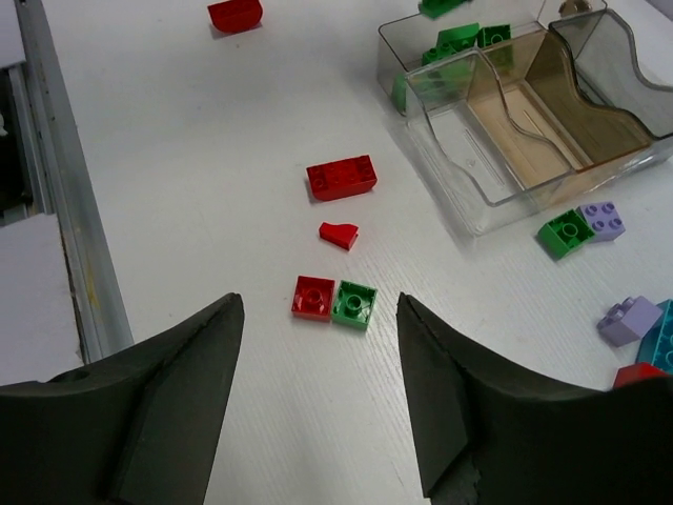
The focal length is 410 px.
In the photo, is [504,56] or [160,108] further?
[160,108]

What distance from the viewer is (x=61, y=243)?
39.4 cm

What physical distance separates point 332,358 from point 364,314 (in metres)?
0.04

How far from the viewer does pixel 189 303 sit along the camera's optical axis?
36.8 cm

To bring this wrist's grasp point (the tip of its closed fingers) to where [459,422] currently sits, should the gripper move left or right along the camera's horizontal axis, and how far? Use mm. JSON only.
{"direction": "right", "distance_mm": 30}

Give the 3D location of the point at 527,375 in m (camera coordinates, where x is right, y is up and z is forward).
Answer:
(0.037, -0.023, 0.080)

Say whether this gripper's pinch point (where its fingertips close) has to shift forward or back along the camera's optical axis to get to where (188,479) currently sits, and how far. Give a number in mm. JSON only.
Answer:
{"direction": "back", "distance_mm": 50}

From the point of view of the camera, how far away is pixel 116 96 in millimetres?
477

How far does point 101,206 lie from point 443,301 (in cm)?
34.8

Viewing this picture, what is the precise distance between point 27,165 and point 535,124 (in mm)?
547

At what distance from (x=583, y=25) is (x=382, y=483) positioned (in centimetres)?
47.9

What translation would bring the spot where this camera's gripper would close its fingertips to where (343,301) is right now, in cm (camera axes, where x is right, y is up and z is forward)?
(1.2, -2.0, 20.4)

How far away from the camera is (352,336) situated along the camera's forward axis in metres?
0.35

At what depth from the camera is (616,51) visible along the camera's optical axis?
425 mm

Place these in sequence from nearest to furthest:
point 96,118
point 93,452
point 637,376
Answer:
point 93,452 < point 637,376 < point 96,118

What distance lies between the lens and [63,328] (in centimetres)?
35.7

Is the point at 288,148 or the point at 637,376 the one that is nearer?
the point at 637,376

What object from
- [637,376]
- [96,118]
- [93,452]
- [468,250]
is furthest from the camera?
[96,118]

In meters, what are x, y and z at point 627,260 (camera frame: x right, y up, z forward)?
(0.266, -0.002, 0.373)

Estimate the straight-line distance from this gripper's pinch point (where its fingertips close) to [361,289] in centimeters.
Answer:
20.2

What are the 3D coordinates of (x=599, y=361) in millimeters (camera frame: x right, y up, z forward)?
(217, -85, 337)

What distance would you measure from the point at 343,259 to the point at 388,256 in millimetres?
42

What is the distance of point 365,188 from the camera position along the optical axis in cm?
40.4

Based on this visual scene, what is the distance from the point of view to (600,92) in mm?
453

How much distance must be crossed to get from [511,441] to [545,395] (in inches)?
0.42

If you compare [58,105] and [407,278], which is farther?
[58,105]

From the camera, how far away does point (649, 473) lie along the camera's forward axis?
0.04 m
